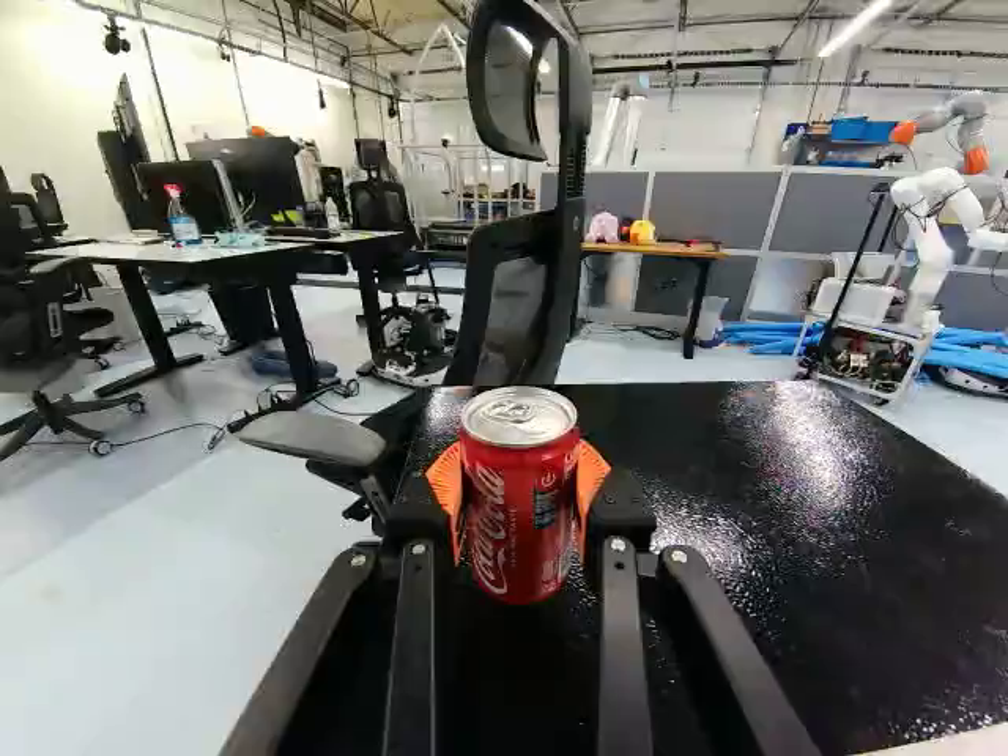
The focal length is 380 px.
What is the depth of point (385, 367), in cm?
222.6
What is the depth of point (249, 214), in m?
1.932
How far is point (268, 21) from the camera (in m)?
5.585
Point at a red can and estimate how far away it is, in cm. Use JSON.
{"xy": [520, 429], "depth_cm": 16.9}
